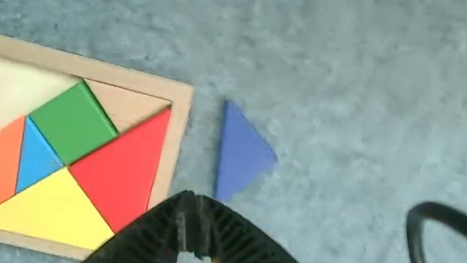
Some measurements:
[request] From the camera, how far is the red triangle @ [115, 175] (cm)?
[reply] 21.6 centimeters.
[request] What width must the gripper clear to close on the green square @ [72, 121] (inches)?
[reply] 1.4 inches.
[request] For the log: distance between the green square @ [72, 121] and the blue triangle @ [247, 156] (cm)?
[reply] 9.9 centimeters.
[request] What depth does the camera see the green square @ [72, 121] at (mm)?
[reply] 208 millimeters.
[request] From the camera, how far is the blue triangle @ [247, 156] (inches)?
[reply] 8.4 inches.
